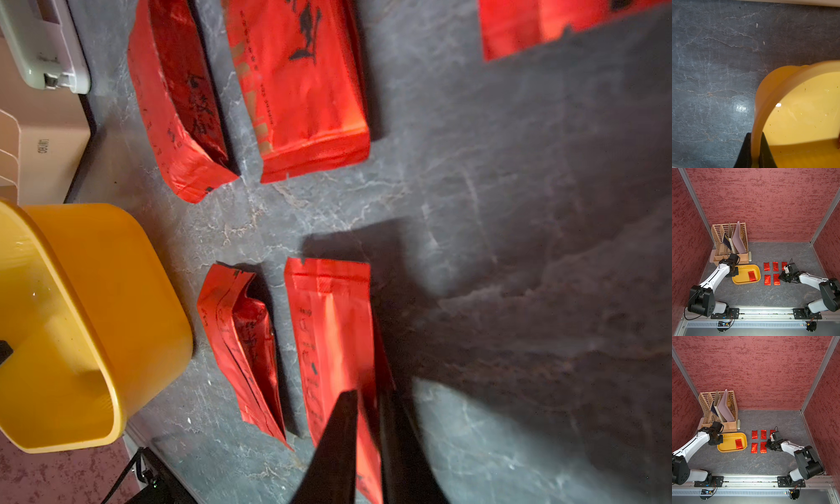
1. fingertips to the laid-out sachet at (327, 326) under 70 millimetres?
yes
